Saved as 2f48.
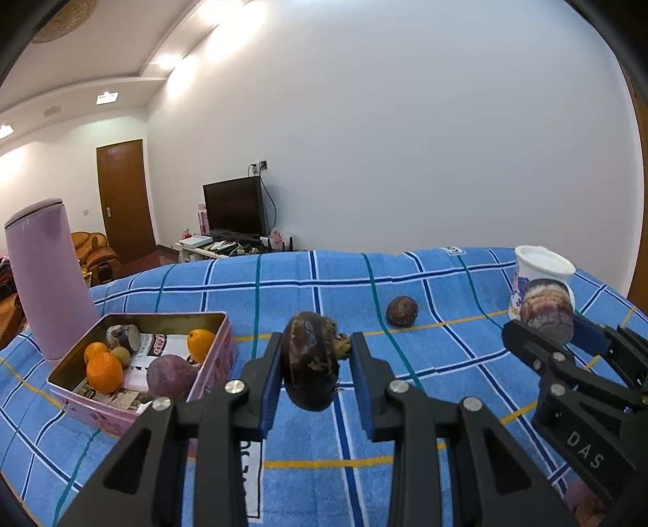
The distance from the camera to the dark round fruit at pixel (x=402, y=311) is 0.285 meters.
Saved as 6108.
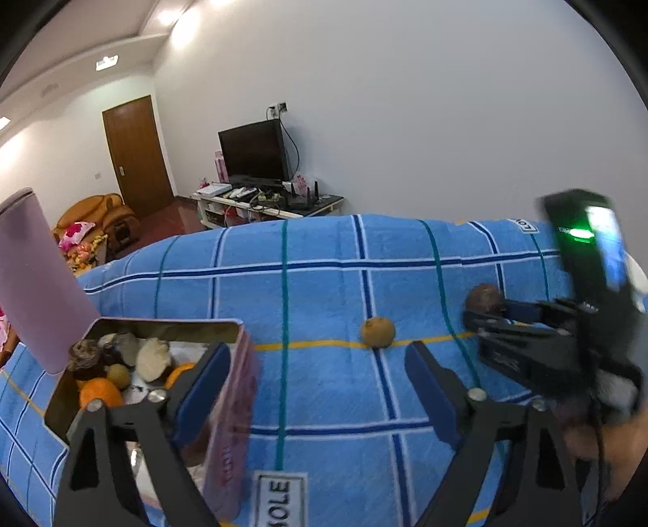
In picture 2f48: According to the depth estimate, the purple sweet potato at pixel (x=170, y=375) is 0.165 meters from the camera.
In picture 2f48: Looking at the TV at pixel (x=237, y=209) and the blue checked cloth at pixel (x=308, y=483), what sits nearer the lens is the blue checked cloth.
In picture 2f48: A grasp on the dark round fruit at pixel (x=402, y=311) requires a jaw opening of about 0.041 meters.
